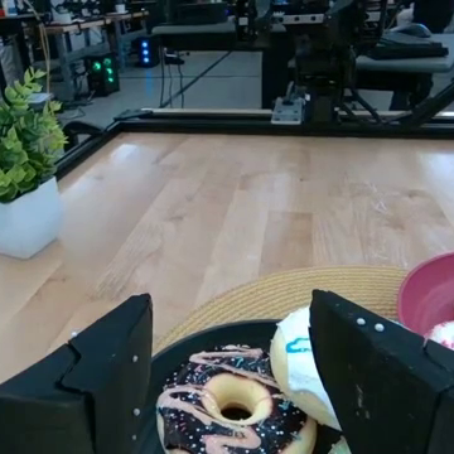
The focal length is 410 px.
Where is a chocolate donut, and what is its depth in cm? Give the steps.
Pixel: (227, 411)
Edge pixels: (158, 399), (286, 399)
Apparent span = 286 - 158 = 128 px
True span ≈ 6.9 cm
Distance from the camera = focal length × true span / apparent span = 410 × 6.9 / 128 = 22.1 cm
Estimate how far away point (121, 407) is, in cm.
7.6
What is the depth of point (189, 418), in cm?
21.0
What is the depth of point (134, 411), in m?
0.08
